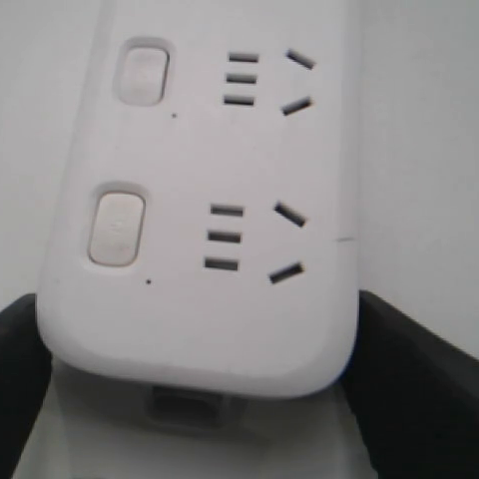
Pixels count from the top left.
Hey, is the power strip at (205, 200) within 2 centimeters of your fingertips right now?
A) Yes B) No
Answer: B
